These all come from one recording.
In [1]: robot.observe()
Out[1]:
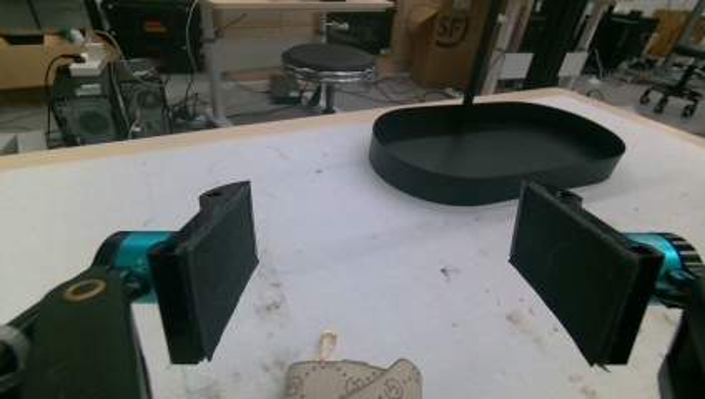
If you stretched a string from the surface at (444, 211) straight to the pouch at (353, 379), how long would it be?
Roughly 18.7cm
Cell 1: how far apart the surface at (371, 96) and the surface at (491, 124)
Roughly 202.4cm
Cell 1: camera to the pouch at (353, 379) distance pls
Roughly 15.8cm
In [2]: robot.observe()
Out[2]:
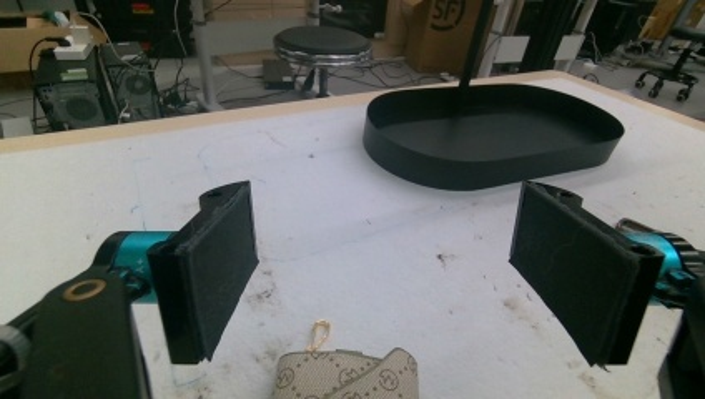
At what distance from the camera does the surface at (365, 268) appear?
Roughly 23.4cm
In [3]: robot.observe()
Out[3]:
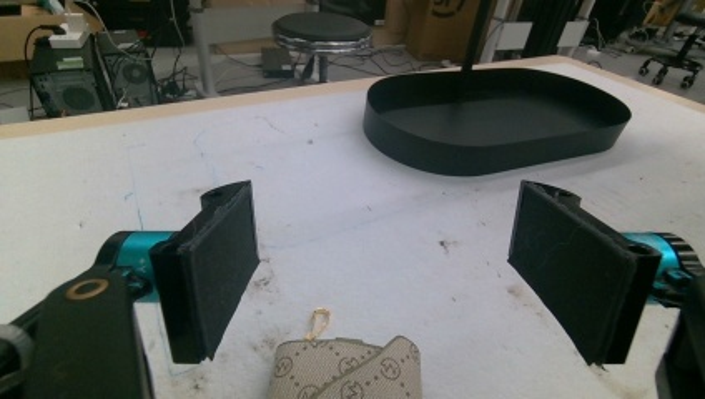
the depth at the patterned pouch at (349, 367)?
Roughly 14.5cm
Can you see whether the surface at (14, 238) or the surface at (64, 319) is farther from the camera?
The surface at (14, 238)
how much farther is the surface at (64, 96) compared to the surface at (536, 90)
Roughly 70.9cm
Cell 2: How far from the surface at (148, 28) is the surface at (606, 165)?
Roughly 252.2cm
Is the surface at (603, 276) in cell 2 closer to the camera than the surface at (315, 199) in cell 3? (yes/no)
Yes
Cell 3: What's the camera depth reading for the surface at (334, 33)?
Roughly 106.9cm
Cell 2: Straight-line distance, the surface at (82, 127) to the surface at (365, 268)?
Roughly 139.3cm
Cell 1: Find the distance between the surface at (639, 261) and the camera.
Roughly 6.4cm
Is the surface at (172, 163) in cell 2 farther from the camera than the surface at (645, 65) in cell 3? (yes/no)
No
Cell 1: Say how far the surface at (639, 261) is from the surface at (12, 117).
Roughly 256.5cm
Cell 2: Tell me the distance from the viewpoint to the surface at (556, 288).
Roughly 8.6cm
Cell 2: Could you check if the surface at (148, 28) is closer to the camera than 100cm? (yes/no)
No
